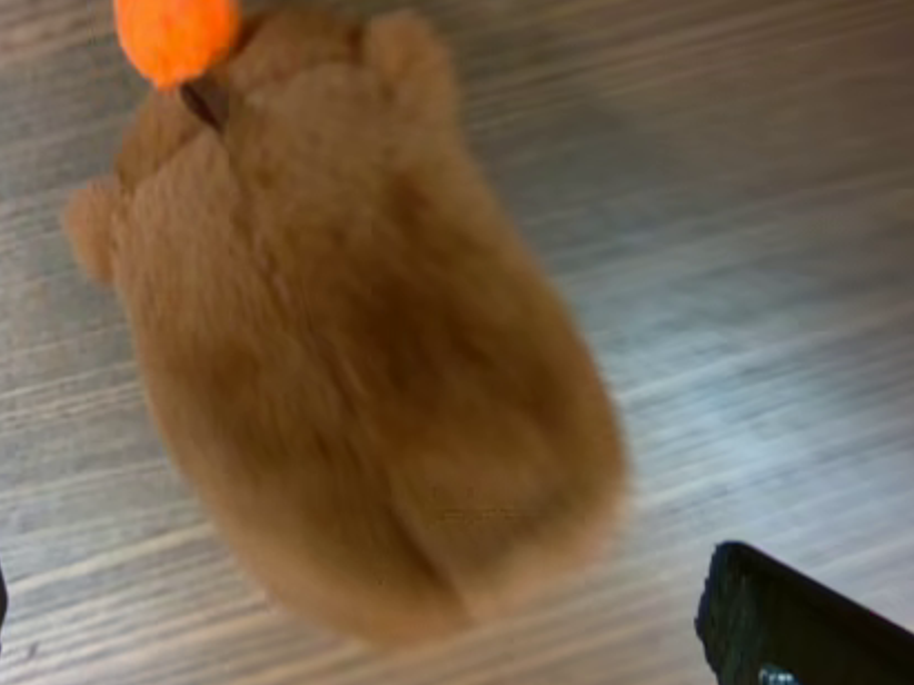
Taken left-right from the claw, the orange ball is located 3.1 cm left.
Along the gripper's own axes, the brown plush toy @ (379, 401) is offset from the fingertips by 0.2 cm right, 1.8 cm up and 1.2 cm forward.
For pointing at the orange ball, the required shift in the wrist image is up.
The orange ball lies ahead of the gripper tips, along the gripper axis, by 5.3 cm.
